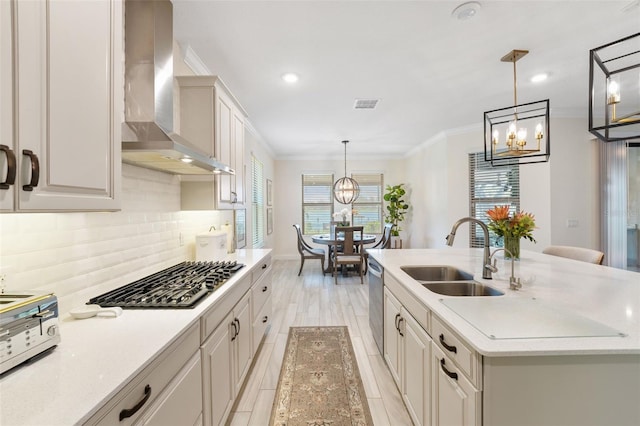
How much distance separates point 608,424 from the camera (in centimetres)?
94

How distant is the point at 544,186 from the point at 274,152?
554cm

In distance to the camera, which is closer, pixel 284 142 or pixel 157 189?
pixel 157 189

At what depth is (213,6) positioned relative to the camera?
77.5 inches

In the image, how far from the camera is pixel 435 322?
4.32ft

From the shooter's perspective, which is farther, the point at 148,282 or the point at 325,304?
the point at 325,304

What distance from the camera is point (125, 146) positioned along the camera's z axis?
4.63 feet

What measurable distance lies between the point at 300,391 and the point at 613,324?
190 cm

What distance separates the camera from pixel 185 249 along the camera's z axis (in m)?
2.43

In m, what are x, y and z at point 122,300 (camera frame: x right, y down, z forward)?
(-1.01, 0.45, 1.39)

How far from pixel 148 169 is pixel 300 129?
3489 millimetres

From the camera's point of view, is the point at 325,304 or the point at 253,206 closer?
the point at 325,304

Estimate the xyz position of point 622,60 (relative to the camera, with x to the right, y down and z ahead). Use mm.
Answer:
(3137, -1582, 2816)

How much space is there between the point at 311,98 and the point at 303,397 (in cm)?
333

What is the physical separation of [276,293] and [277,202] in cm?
338

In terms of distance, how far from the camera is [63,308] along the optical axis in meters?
1.27

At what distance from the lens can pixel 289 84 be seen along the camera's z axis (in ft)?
10.5

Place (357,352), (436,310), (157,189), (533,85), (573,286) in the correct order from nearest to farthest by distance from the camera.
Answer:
(436,310) < (573,286) < (157,189) < (357,352) < (533,85)

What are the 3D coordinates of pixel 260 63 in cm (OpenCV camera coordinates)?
(-60, -151, 275)

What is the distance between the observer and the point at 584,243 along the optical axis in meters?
4.35

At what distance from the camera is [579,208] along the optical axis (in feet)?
14.2

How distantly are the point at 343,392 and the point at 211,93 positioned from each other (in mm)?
2617

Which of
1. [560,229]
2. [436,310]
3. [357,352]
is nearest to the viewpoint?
[436,310]
